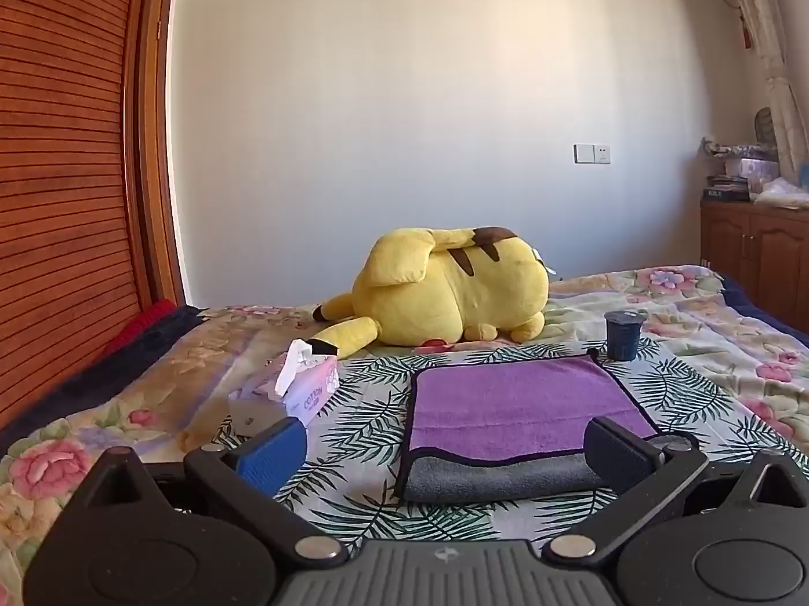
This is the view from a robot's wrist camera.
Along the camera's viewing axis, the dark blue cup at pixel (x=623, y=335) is 0.62 m out.
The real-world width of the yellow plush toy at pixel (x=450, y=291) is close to 0.22 m.
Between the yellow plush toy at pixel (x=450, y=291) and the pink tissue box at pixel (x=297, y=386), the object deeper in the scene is the yellow plush toy.
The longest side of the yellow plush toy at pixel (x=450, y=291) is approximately 0.37 m.
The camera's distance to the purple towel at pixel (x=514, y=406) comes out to 0.52 m.
